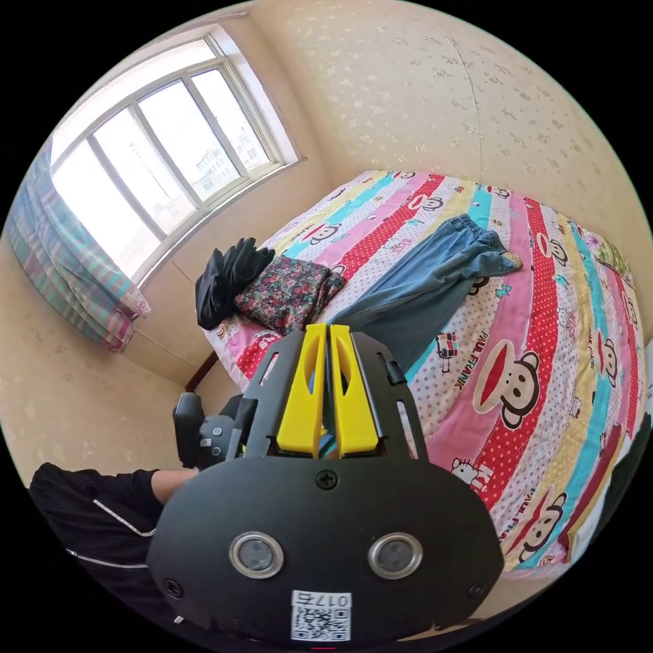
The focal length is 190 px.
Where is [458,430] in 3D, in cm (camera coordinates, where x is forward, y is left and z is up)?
(31.1, -27.7, -20.6)

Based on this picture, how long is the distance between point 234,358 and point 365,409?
611mm

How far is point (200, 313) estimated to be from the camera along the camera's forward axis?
68.8cm

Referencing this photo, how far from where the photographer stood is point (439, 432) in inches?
12.78

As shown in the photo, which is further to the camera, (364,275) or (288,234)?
(288,234)

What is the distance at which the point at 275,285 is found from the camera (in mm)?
628

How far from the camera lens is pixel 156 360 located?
111.8 centimetres

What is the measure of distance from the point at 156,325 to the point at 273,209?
1218mm

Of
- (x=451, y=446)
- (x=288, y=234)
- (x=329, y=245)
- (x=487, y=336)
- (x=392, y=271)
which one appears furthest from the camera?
(x=288, y=234)

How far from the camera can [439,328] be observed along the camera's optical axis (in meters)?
0.432

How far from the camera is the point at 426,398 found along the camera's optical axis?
367 millimetres

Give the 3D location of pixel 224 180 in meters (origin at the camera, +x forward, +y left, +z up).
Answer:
(1.079, 0.790, 1.180)

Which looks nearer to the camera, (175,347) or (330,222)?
(330,222)

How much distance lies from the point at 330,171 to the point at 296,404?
6.698 ft

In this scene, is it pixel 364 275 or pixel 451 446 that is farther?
pixel 364 275

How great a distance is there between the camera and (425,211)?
708 mm

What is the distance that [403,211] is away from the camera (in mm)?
764

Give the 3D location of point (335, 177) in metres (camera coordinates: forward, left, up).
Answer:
(1.453, -0.085, 1.453)

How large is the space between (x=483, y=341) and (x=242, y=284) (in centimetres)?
75.6

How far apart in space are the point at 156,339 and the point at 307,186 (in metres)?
1.712

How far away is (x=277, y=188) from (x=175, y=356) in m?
1.538

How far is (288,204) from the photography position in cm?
132.1

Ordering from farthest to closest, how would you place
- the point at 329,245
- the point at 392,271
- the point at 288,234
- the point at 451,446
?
1. the point at 288,234
2. the point at 329,245
3. the point at 392,271
4. the point at 451,446
